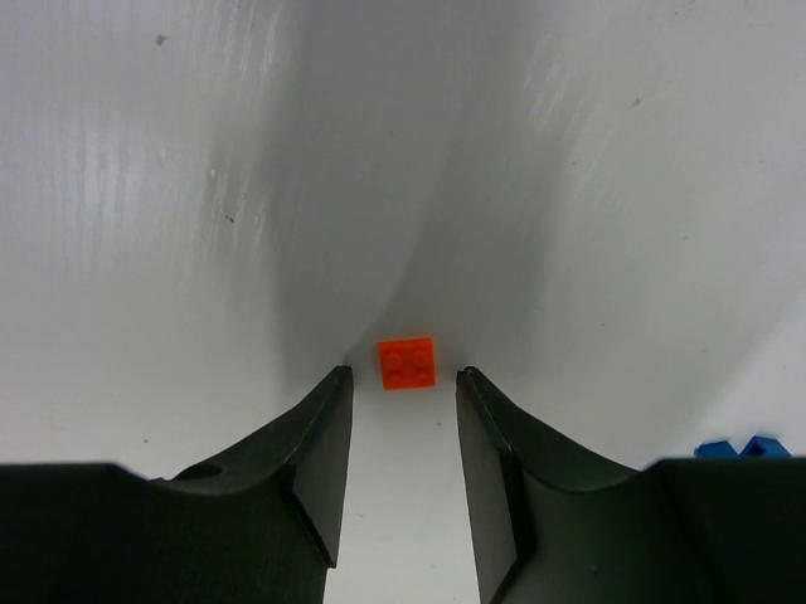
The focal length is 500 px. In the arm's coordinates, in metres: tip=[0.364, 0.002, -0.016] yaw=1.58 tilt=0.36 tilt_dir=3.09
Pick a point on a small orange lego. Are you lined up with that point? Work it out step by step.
Small orange lego: pixel (407, 359)
Spot straight below the gripper: (402, 378)
Gap right in the image ≈ 0.001 m
Gap up in the image ≈ 0.006 m
Image right, in the arm's axes = (cos(yaw), sin(yaw)) = (cos(1.58), sin(1.58)) = (-0.009, 1.000)
Image up, in the arm's axes = (-sin(yaw), cos(yaw)) = (-1.000, -0.009)
Move = gap right × image right + gap up × image up = 0.001 × (-0.009, 1.000) + 0.006 × (-1.000, -0.009) = (-0.006, 0.001) m
New position = tip + move = (0.364, 0.002) + (-0.006, 0.001) = (0.358, 0.003) m
Length of the move = √((-0.006)² + 0.001²) = 0.006 m
Lined up (within 0.02 m)? 0.006 < 0.02, so yes
